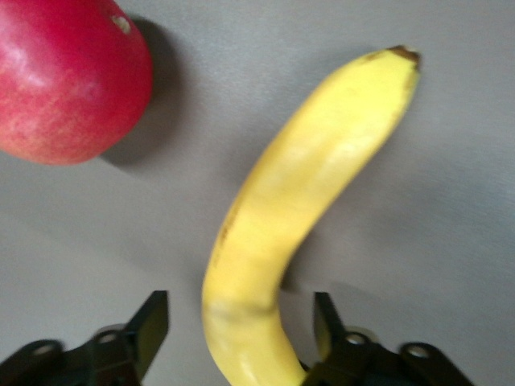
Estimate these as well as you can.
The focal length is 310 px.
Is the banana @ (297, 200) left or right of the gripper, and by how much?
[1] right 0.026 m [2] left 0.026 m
1
